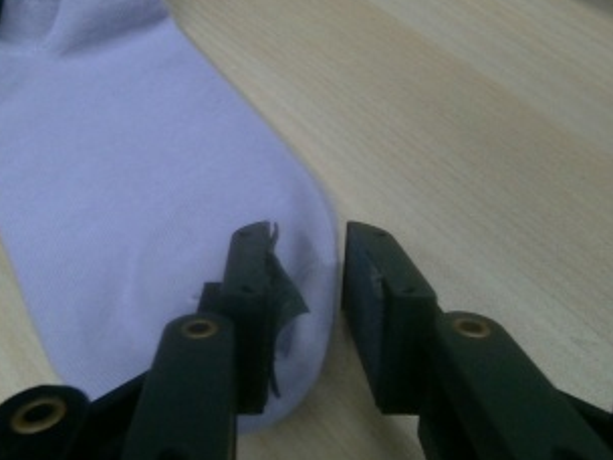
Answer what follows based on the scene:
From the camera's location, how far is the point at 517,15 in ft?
0.487

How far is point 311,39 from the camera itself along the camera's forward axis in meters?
0.151

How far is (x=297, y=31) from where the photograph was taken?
5.99 inches

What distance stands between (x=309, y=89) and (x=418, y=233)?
0.058 metres

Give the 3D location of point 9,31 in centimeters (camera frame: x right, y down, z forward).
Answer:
(-10.9, -7.3, 15.0)

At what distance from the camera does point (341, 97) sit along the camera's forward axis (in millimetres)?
141

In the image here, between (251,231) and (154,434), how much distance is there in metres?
0.051

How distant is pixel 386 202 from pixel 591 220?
0.053 metres

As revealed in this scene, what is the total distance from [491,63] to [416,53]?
2.3cm

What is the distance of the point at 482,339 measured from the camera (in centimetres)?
6.5

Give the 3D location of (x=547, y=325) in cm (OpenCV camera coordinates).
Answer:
(5.9, 2.4, 11.4)

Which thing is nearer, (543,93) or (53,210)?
(53,210)

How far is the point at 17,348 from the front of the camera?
0.384ft

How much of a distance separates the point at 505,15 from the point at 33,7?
16.2 cm

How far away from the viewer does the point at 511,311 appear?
0.115 m

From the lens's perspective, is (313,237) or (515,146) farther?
(515,146)

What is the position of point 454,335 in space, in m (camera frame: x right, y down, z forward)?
(0.021, 0.015, 0.066)

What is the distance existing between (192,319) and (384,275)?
32mm

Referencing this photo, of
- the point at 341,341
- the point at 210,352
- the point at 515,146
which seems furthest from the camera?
the point at 515,146

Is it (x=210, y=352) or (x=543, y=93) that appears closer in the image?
(x=210, y=352)

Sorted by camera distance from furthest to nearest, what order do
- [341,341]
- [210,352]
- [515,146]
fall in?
[515,146]
[341,341]
[210,352]

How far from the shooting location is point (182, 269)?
0.328ft

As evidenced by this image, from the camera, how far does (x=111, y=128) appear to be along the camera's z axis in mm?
130
